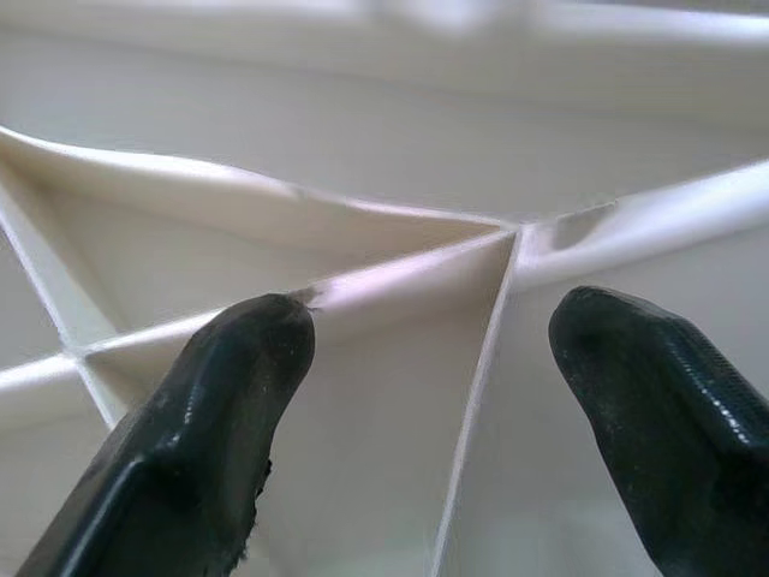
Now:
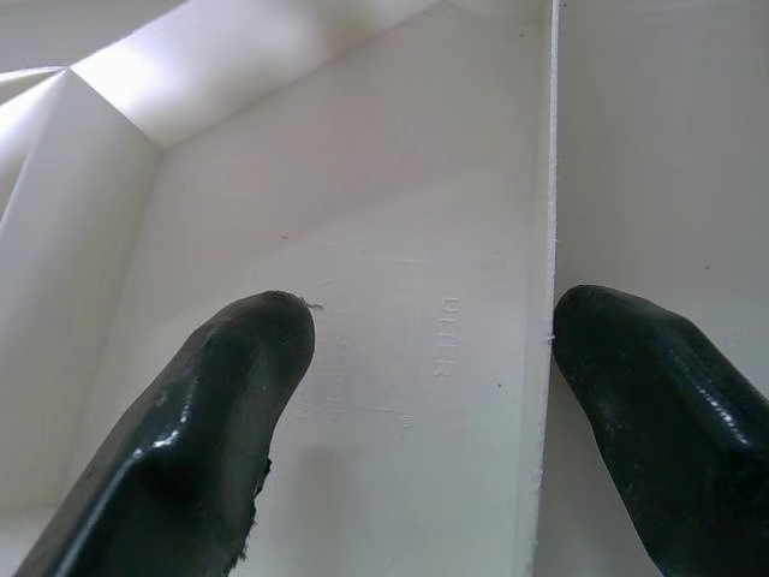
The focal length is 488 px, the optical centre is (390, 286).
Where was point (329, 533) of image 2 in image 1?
out of view
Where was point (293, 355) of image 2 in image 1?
on the gripper
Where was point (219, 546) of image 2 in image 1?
on the gripper
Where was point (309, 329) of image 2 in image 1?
on the gripper
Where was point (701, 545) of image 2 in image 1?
on the gripper
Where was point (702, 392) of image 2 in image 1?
on the gripper
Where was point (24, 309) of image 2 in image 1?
hidden
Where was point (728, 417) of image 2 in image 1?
on the gripper
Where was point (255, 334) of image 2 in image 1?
on the gripper
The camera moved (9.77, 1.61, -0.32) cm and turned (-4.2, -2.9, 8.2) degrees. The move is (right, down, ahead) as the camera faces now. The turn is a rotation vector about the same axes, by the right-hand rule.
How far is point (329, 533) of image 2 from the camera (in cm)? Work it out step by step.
In image 1: out of view, so can't triangulate
Estimated depth ≈ 10.5 cm
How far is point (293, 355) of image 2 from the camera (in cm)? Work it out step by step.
In image 1: it moves with the camera, so can't triangulate
Estimated depth ≈ 9.6 cm
